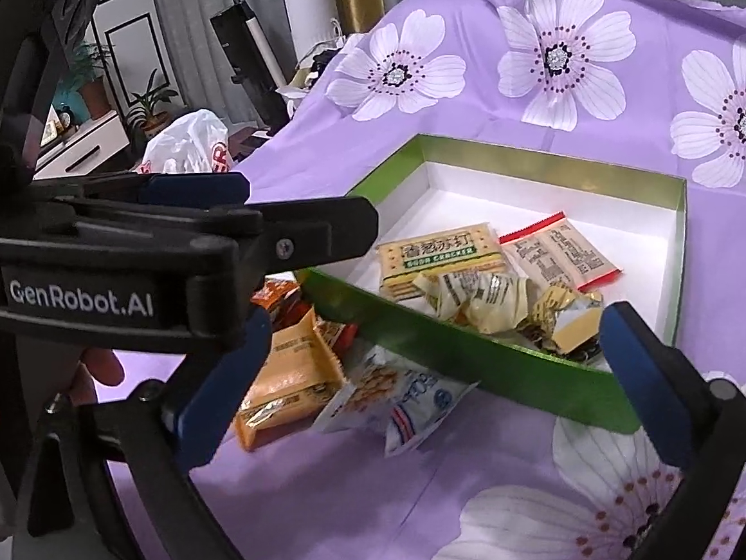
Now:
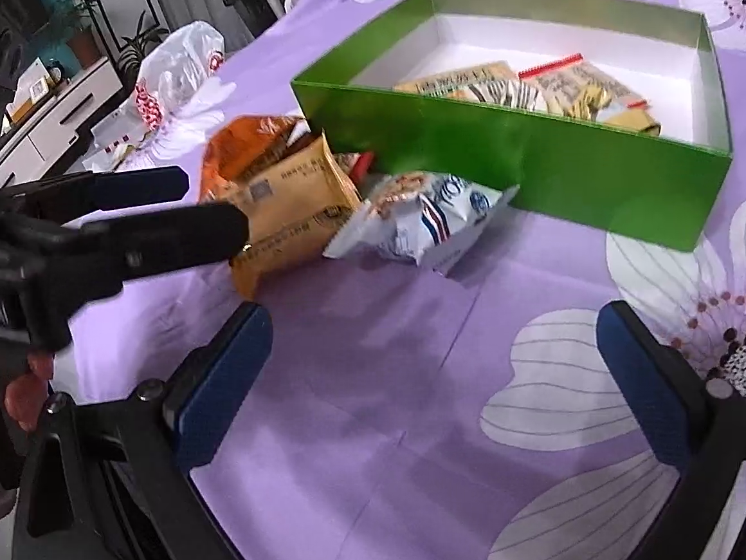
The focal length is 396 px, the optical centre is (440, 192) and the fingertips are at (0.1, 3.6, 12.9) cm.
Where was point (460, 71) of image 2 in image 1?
[443, 235]
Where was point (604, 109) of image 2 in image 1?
[565, 310]
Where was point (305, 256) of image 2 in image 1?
[295, 419]
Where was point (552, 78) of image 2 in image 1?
[530, 246]
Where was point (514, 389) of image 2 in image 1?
[461, 544]
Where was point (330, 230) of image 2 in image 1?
[317, 403]
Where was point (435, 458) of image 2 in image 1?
out of view
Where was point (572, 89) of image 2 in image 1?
[548, 260]
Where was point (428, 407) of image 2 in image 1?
[391, 551]
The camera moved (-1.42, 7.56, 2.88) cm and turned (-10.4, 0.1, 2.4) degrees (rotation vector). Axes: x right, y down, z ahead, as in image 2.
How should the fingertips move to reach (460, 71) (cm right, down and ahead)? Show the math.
In image 1: (443, 235)
Lens distortion: small
With the camera's turn undone = (443, 235) rotated by (10.4, -0.1, -2.4) degrees = (443, 163)
Disparity in y = 163 − 71 = 92 px
Pixels from centre = 163 − 192 = -29 px
Depth = (focal length × move down − pixels from centre × move ahead) ÷ disparity = (396 × 7.56 − (-29) × 2.88) ÷ 92 = (2993.76 − (-83.52)) ÷ 92 = 3077.28 ÷ 92 = 33.4 cm
Right of the camera ≈ 1.8 cm
Down from the camera ≈ -10.6 cm
From the fingertips = (right, down, depth) − fingertips = (1.8, -10.6, 33.4) − (0.1, 3.6, 12.9) = (1.7, -14.2, 20.5) cm
Would the fingertips close on that exact spot? no
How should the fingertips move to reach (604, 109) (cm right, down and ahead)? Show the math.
In image 1: (565, 310)
Lens distortion: too large to triangulate
Estimated depth ≈ 21.1 cm
Right of the camera ≈ 9.5 cm
Down from the camera ≈ -4.8 cm
From the fingertips = (right, down, depth) − fingertips = (9.5, -4.8, 21.1) − (0.1, 3.6, 12.9) = (9.4, -8.4, 8.2) cm
Would the fingertips close on that exact spot? no
